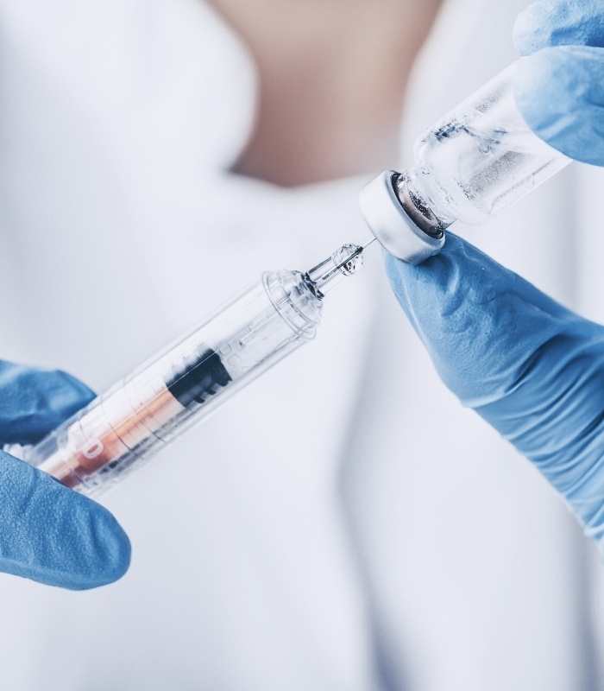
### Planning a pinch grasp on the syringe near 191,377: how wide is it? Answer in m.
about 0.017m

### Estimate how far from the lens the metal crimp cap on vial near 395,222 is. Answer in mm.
about 203mm

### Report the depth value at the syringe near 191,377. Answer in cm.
about 22.9cm

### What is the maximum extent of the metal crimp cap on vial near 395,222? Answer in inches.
about 0.7in

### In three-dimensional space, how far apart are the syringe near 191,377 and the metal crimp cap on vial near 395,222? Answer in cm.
about 5.9cm

